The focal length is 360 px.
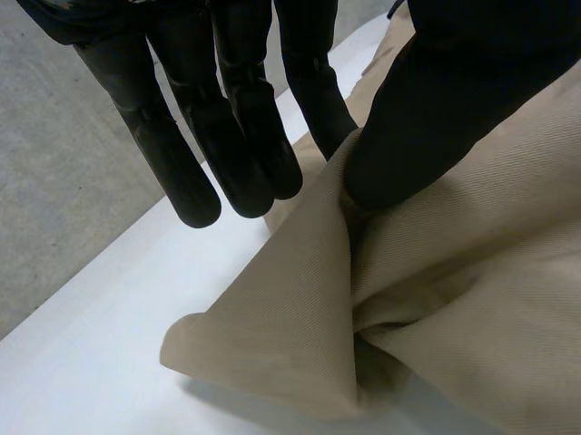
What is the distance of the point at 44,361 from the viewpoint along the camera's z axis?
347 mm

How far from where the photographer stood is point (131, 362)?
0.275 metres

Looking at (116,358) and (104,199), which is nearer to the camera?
(116,358)

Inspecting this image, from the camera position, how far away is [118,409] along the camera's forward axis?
24.3cm

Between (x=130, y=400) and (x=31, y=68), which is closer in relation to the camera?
(x=130, y=400)

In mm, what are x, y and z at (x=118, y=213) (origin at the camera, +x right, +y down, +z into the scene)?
(-263, -11, 540)

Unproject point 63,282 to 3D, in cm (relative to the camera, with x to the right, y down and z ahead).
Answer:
(-32.1, 8.7, 49.7)

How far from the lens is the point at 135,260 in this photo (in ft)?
1.394

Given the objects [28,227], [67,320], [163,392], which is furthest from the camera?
[28,227]

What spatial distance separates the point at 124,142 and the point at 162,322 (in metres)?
0.348

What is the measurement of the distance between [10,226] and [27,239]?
0.026 meters

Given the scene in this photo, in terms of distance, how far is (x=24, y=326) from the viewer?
0.449m

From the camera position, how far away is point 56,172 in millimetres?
487

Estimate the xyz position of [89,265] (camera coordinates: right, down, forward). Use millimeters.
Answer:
(-288, 64, 506)

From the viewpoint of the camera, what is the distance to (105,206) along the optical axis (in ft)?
1.734

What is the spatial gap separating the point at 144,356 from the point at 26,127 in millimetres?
378

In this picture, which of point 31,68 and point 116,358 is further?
point 31,68

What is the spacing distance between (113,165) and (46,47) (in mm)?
172

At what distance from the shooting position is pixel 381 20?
0.753 meters

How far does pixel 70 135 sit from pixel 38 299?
0.755 ft

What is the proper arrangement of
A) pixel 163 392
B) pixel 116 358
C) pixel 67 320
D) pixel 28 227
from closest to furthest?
1. pixel 163 392
2. pixel 116 358
3. pixel 67 320
4. pixel 28 227

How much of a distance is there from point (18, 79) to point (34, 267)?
9.77 inches

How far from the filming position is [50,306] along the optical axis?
455 mm
